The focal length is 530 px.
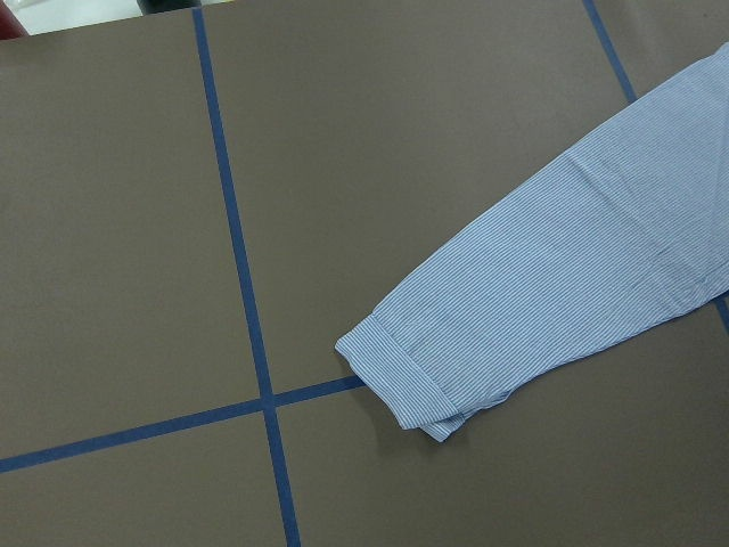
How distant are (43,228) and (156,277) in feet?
0.36

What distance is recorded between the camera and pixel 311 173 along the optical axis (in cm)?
48.5

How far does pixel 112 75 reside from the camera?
50.7cm

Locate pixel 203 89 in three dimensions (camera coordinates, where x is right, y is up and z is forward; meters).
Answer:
(-0.155, 0.179, 0.507)

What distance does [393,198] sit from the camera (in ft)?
1.58

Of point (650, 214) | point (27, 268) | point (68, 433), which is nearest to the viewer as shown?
point (68, 433)

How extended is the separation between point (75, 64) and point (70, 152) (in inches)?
3.77

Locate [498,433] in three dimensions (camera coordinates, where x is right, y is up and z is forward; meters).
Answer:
(0.107, -0.126, 0.425)

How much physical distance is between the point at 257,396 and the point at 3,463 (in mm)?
198

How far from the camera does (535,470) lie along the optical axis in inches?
16.46

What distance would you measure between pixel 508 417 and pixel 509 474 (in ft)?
0.14

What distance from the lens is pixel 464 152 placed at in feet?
1.63

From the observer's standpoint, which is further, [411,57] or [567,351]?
[411,57]

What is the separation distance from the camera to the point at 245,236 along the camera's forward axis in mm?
465

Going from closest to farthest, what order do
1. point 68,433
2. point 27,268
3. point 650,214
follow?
point 68,433
point 27,268
point 650,214

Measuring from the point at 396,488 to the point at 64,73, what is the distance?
0.49 meters

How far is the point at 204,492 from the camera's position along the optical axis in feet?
1.33

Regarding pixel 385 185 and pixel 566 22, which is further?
pixel 566 22

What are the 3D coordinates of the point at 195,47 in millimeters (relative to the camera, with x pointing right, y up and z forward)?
(-167, 225, 520)

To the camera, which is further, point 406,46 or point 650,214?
point 406,46

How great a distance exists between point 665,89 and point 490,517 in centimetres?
43.9

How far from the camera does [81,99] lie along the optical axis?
49.8 centimetres

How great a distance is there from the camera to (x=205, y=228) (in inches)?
18.34
